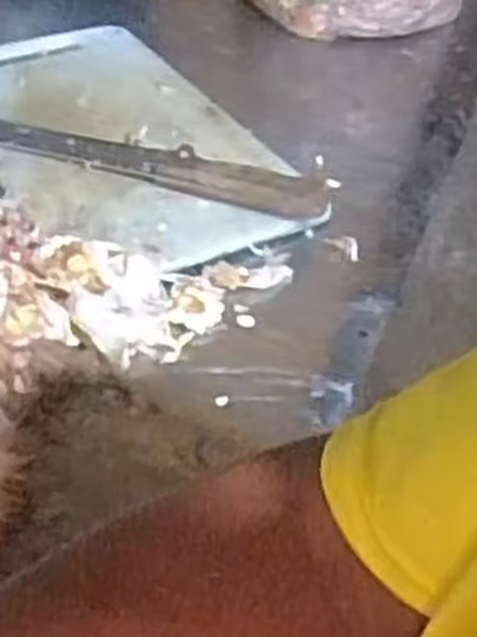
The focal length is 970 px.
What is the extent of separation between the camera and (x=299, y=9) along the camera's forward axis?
1.025 metres

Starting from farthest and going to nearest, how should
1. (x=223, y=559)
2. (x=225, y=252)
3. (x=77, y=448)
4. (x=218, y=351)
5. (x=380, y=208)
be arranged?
1. (x=380, y=208)
2. (x=225, y=252)
3. (x=218, y=351)
4. (x=77, y=448)
5. (x=223, y=559)

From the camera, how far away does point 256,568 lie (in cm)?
33.4

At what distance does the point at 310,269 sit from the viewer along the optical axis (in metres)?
0.775

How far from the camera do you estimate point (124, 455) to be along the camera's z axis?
0.601 meters

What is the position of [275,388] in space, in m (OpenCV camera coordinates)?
(0.024, 0.047, 0.673)

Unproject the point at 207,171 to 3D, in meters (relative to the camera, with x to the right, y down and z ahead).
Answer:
(-0.025, -0.117, 0.772)

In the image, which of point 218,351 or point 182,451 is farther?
point 218,351

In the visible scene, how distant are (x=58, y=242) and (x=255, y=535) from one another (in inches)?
15.96

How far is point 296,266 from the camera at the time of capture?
0.773m

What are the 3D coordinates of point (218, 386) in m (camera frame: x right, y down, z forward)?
(-0.014, 0.045, 0.662)

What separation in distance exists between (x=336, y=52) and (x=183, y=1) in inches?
7.39

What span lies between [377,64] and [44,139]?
1.364 feet

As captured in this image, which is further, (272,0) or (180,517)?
(272,0)

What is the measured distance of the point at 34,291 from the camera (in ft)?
2.116

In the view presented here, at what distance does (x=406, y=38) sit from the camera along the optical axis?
3.541 feet

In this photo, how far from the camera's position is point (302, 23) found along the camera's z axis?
1.033m

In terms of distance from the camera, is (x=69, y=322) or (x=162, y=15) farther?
(x=162, y=15)

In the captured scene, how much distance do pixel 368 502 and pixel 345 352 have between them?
1.308ft

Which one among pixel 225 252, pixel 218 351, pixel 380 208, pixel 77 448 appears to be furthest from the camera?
pixel 380 208

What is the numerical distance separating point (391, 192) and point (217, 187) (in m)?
0.175

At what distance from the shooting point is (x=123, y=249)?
706 millimetres

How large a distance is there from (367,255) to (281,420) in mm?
198
